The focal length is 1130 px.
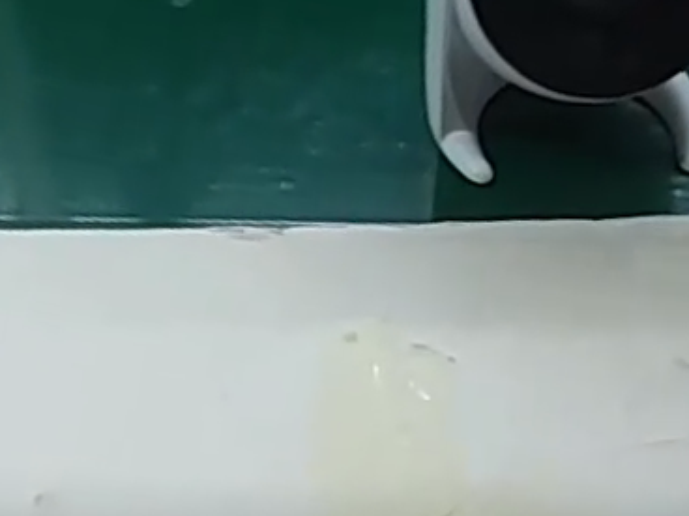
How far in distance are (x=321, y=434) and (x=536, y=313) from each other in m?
0.087

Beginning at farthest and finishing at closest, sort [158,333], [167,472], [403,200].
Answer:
[403,200] > [158,333] > [167,472]

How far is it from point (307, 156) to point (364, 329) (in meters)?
0.098

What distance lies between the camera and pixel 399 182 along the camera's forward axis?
44.3cm

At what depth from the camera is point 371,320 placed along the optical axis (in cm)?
38.6

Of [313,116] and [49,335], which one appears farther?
[313,116]

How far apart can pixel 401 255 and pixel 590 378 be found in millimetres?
81

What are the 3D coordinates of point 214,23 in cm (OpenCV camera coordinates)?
(-9.2, -16.8, 81.6)

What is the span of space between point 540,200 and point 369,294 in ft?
0.282

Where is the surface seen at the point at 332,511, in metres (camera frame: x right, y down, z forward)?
(-0.003, 0.075, 0.341)

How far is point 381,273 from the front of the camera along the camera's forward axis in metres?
0.399

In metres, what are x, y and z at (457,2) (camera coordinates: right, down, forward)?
(0.041, -0.092, 0.404)

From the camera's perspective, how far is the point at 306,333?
15.07 inches

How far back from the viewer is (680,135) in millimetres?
449

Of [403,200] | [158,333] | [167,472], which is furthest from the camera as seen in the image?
[403,200]

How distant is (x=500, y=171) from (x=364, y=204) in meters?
0.056

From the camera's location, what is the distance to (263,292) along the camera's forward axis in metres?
0.394

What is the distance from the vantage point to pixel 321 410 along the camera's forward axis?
0.363 m

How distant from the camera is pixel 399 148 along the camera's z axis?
1.491ft

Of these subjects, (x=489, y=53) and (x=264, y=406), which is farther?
(x=489, y=53)

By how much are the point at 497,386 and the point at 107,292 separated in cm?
13.5

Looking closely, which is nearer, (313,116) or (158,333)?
(158,333)

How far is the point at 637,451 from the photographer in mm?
352
